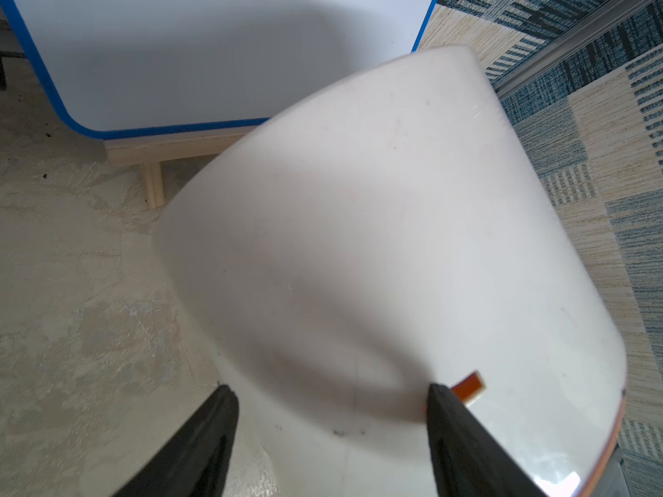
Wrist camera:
**Question:** pixel (536, 18) vs pixel (413, 293), which is further away
**Answer:** pixel (536, 18)

**Question:** pixel (156, 94) vs pixel (405, 345), which is further away
**Answer:** pixel (156, 94)

**Question:** pixel (109, 136) vs pixel (357, 225), which is further away
**Answer:** pixel (109, 136)

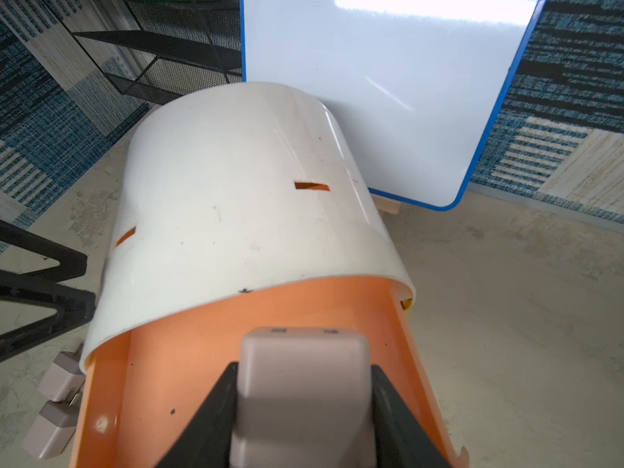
**Question:** pixel (533, 25) vs pixel (336, 43), which is further away
**Answer:** pixel (336, 43)

**Question:** pixel (261, 450) vs pixel (596, 19), which is further away
**Answer:** pixel (596, 19)

**Question:** pixel (403, 277) vs pixel (589, 167), which is further away
**Answer:** pixel (589, 167)

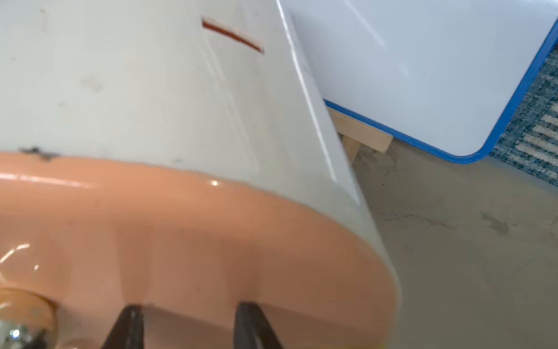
**Question:** pixel (501, 31) vs pixel (36, 67), which is further away
**Answer:** pixel (501, 31)

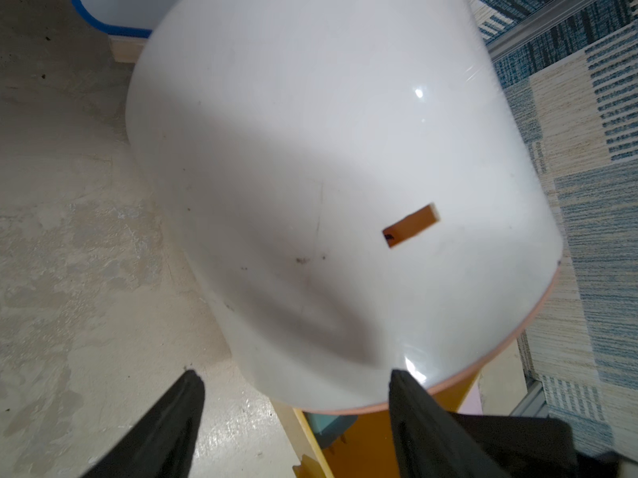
**Question:** pixel (402, 349) vs pixel (154, 343), which is further away
**Answer:** pixel (154, 343)

